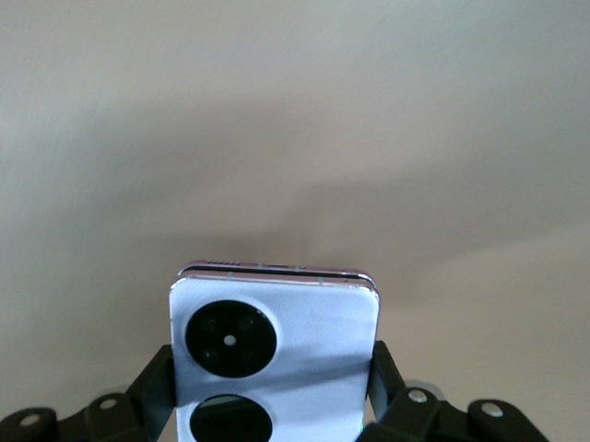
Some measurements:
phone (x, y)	[274, 360]
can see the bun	no
